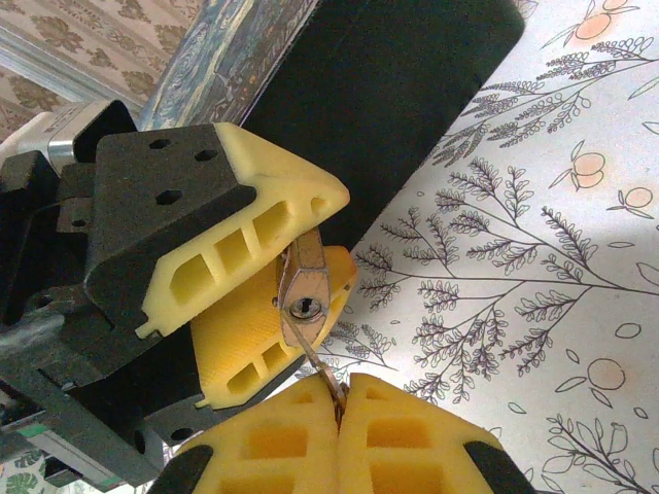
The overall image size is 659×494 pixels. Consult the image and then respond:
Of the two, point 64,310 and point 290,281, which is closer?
point 64,310

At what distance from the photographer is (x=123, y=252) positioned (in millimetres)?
75

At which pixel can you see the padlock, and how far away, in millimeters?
(305, 283), 98 millimeters

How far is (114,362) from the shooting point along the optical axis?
8.4cm

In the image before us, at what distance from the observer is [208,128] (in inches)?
4.35

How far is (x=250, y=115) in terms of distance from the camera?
0.14 meters

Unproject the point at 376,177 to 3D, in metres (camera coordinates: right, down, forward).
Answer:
(0.020, -0.032, 0.187)

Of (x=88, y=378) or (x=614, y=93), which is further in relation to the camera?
(x=614, y=93)

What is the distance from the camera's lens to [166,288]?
8.5cm

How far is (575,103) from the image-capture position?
0.486 feet

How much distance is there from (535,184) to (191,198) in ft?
0.41

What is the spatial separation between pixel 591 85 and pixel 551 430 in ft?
0.40

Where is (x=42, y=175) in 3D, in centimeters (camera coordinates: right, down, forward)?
(-7.7, -1.9, 10.6)

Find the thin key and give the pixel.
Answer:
(311,358)

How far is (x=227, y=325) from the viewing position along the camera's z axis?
0.12 meters

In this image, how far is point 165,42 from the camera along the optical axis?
2.060 ft

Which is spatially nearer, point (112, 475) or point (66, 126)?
point (112, 475)

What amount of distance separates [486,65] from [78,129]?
0.17 metres

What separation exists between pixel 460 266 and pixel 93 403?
0.13 metres
